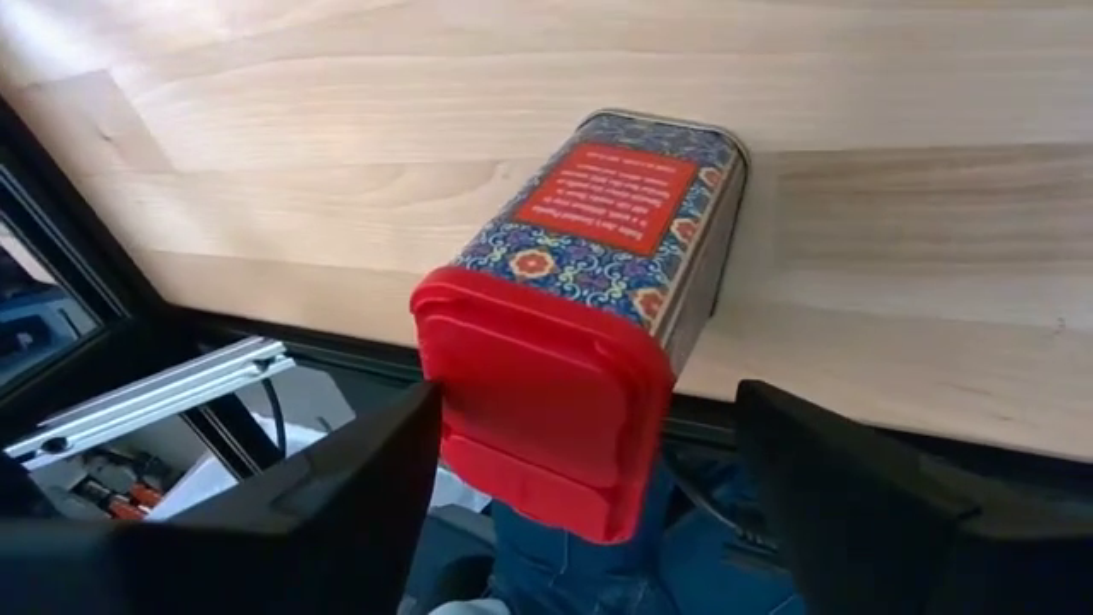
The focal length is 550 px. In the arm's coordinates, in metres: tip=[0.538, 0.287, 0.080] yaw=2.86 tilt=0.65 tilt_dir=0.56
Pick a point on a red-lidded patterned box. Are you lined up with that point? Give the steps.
Red-lidded patterned box: pixel (581, 325)
Spot straight below the gripper: (600, 400)
Error right in the image ≈ -0.003 m
Error up in the image ≈ 0.029 m
Image right, in the arm's axes = (cos(yaw), sin(yaw)) = (cos(2.86), sin(2.86)) = (-0.961, 0.278)
Image up, in the arm's axes = (-sin(yaw), cos(yaw)) = (-0.278, -0.961)
Move = error right × image right + error up × image up = -0.003 × (-0.961, 0.278) + 0.029 × (-0.278, -0.961) = (-0.005, -0.029) m
Goal = tip + move = (0.538, 0.287) + (-0.005, -0.029) = (0.533, 0.258) m
Length of the move = √((-0.005)² + (-0.029)²) = 0.029 m
Lined up (within 0.02 m)? 0.029 ≥ 0.02, so no
